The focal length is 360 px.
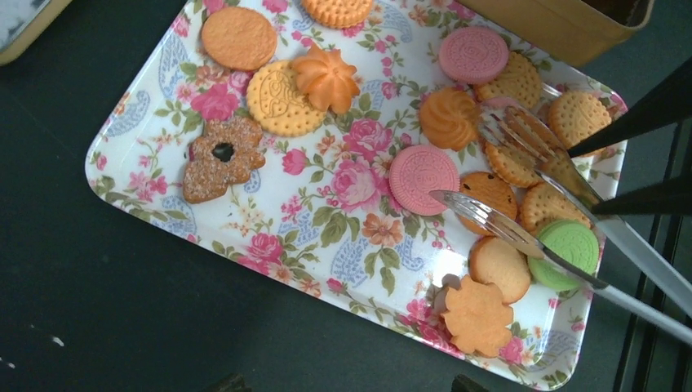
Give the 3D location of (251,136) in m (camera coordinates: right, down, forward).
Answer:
(-0.054, -0.034, 0.197)

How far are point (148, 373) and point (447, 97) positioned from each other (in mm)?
229

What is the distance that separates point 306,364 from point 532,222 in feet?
0.529

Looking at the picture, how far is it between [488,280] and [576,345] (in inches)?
2.52

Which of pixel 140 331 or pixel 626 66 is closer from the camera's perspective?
pixel 140 331

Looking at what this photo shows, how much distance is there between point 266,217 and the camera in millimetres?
201

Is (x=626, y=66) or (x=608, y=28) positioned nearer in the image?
(x=608, y=28)

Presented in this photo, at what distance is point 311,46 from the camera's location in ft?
0.741

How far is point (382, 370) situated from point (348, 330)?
3.0 centimetres

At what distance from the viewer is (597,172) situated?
24.9cm

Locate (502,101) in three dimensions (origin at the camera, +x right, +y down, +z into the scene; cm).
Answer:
(9.3, -5.9, 21.5)

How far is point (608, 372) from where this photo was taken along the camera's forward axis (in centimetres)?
23.0

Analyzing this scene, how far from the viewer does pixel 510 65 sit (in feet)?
0.796

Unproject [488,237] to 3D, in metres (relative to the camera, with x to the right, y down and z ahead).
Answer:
(0.088, 0.024, 0.225)

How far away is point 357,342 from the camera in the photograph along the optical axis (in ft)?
0.660

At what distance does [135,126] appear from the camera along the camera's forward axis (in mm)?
191

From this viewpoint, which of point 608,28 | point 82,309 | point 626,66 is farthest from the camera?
point 626,66

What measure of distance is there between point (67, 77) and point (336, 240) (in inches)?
6.92

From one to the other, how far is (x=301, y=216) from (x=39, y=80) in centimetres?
16.1

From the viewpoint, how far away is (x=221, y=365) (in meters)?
0.185

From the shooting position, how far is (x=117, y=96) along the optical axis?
19.9 cm

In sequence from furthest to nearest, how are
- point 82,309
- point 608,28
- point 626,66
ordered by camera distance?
point 626,66
point 608,28
point 82,309

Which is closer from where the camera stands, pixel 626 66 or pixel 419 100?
pixel 419 100
